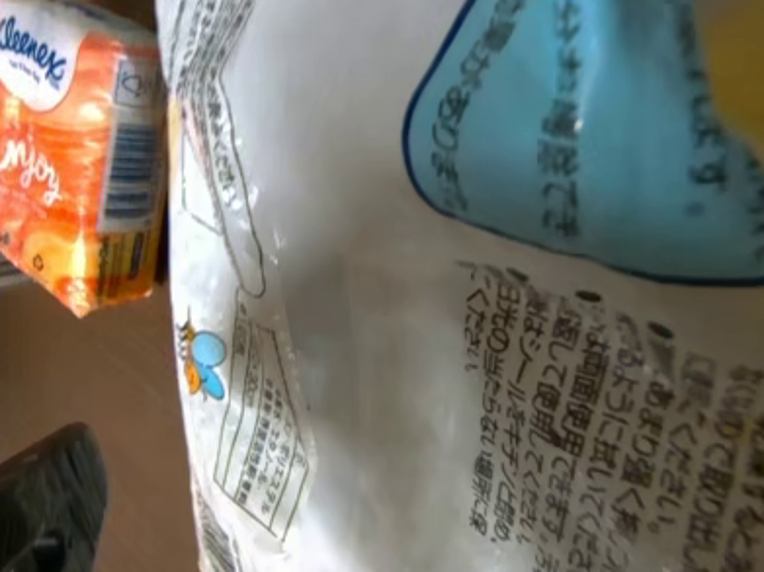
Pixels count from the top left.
Which sideways direction, left or right, would bring the gripper nearer to the small crinkled packet located at x=71, y=170 as the camera sees it? Left.
If this photo were flipped vertically, which side would the small crinkled packet located at x=71, y=170 be on, right or left? Left.
